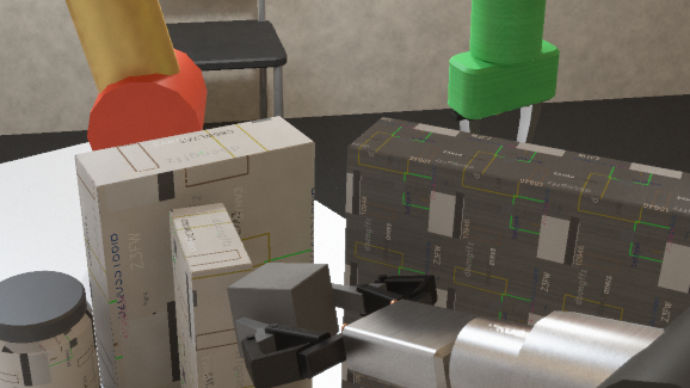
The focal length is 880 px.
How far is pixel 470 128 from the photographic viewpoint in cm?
84.8

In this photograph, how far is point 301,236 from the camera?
2.290ft

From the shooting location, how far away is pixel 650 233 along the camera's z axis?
45.0 centimetres

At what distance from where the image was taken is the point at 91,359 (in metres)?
0.649

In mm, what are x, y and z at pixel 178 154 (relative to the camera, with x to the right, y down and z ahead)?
(-122, -29, 641)

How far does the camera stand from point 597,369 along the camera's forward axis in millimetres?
319

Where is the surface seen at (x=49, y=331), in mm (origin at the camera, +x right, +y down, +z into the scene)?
(-206, 96, 608)

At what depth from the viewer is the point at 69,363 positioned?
626 millimetres

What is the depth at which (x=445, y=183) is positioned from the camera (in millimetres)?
486

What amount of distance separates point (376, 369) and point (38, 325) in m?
0.299

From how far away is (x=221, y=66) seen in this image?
250.3 cm

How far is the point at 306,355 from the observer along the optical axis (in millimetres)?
410

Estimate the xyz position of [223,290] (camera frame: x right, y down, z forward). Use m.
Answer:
(-0.076, 0.060, 0.548)
